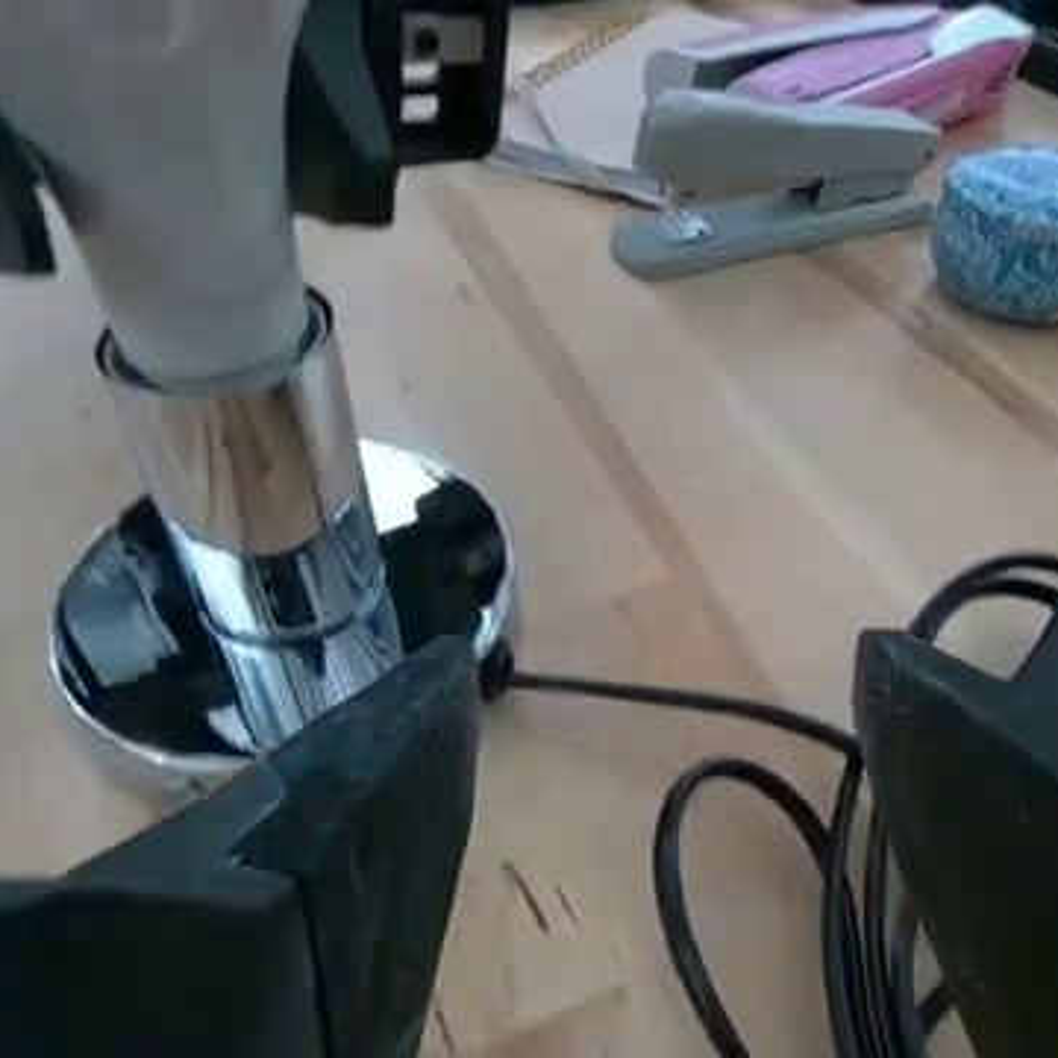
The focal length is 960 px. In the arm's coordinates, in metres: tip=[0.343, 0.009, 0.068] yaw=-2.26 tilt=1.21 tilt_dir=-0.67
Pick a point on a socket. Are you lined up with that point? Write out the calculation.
Socket: pixel (280, 601)
Spot straight below the gripper: (661, 986)
Error right in the picture ≈ -0.070 m
Error up in the picture ≈ 0.059 m
Picture right, in the arm's axes = (cos(yaw), sin(yaw)) = (cos(-2.26), sin(-2.26)) = (-0.636, -0.772)
Picture up, in the arm's axes = (-sin(yaw), cos(yaw)) = (0.772, -0.636)
Move = error right × picture right + error up × picture up = -0.070 × (-0.636, -0.772) + 0.059 × (0.772, -0.636) = (0.090, 0.017) m
New position = tip + move = (0.343, 0.009) + (0.090, 0.017) = (0.433, 0.026) m
Distance to move = √(0.090² + 0.017²) = 0.092 m
Lined up (within 0.02 m)? 0.092 ≥ 0.02, so no
